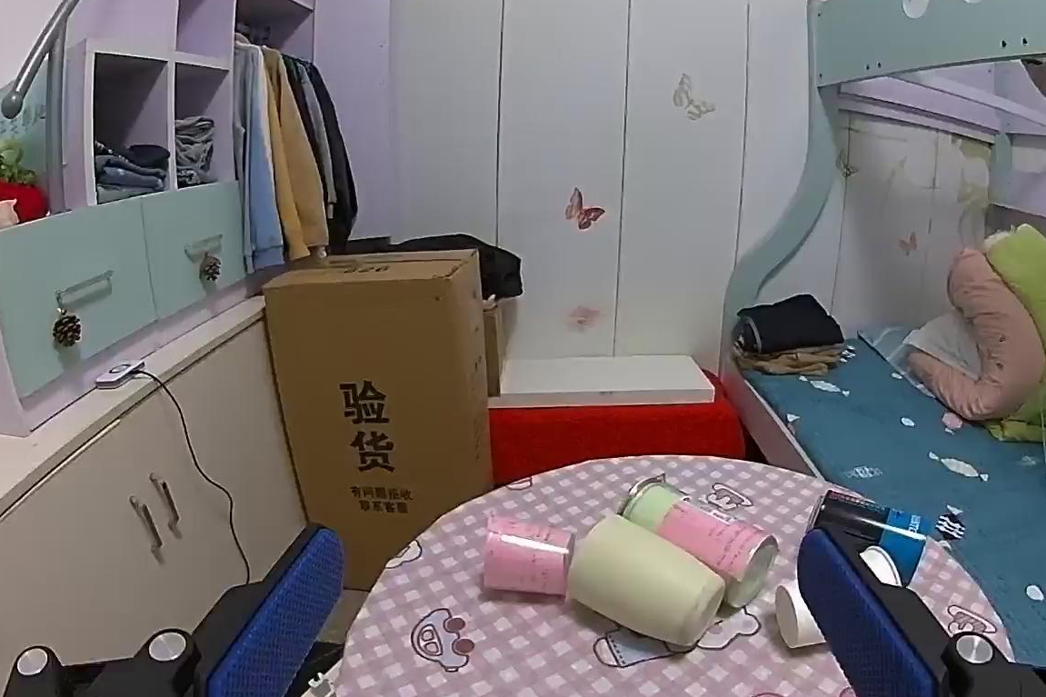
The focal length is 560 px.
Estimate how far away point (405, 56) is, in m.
1.506
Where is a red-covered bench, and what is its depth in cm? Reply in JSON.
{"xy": [616, 425], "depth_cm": 156.2}
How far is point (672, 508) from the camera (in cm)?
46.1
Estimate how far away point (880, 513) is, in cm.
43.4
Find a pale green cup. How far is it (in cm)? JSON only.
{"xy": [643, 588], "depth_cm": 38.4}
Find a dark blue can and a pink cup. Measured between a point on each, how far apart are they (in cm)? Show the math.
Dark blue can: pixel (880, 523), depth ~ 42.5 cm
Pink cup: pixel (525, 556), depth ~ 42.6 cm
Gap in the image plane ~ 30.8 cm
Depth gap = 42.6 - 42.5 = 0.1 cm
Total distance = sqrt(gap in the image plane**2 + depth gap**2) = sqrt(30.8**2 + 0.1**2) = 30.8 cm
